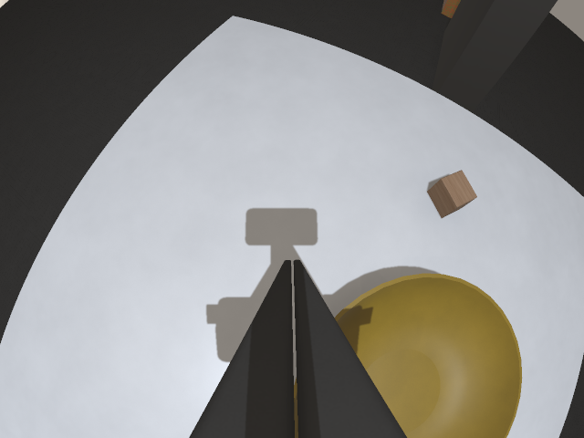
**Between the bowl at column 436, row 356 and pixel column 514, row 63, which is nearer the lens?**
bowl at column 436, row 356

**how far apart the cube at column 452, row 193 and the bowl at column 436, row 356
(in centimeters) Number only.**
15

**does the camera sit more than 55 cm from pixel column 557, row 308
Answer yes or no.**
No

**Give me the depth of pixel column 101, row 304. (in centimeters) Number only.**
22

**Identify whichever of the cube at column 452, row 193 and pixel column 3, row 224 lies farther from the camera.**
pixel column 3, row 224

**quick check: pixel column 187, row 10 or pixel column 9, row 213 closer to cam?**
pixel column 9, row 213

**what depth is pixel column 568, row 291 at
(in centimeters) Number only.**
25

